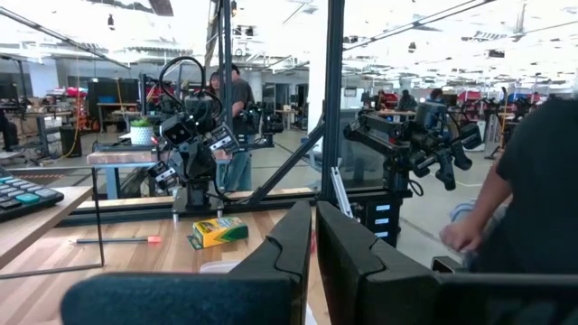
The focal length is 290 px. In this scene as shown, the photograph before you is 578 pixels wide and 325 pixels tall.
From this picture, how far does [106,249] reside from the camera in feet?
1.81

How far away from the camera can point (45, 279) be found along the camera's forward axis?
456mm

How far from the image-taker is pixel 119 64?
4003 millimetres

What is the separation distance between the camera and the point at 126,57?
3990 millimetres

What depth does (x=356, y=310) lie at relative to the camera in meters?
0.06

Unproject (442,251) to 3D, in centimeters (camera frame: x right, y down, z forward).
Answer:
(113.9, 65.2, 219.3)

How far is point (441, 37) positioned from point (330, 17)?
417.3 cm

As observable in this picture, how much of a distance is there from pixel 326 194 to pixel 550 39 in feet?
16.37

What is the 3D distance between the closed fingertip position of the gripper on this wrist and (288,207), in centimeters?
69.6

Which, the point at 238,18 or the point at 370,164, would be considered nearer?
the point at 370,164

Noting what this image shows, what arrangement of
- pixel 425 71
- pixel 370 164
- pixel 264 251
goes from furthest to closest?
pixel 425 71 > pixel 370 164 > pixel 264 251

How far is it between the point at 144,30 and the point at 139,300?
4710 mm

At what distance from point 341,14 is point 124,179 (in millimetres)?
1680

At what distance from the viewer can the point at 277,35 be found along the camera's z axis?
4.01 m

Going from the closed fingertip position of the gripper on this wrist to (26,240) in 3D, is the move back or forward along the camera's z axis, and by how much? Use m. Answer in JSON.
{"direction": "forward", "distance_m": 0.192}

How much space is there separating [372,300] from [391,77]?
15.172 feet

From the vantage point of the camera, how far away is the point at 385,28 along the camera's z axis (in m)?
4.03

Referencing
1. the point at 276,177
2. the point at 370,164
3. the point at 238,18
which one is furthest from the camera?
the point at 238,18

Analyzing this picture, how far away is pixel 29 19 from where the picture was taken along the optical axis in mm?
3680

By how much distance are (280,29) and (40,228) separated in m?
4.14

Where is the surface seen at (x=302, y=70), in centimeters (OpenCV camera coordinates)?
(17.2, -135.8, 421.3)

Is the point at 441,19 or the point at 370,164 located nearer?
the point at 370,164

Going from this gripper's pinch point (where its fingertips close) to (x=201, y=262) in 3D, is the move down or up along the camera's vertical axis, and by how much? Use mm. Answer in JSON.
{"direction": "down", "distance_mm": 154}

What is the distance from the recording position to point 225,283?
0.113 feet

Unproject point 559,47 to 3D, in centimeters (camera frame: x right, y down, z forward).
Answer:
(369.6, -162.2, 399.3)

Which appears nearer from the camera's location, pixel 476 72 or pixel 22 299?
pixel 22 299

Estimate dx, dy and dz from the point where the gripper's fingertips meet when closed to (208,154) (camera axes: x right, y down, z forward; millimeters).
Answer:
(-196, -42, 548)
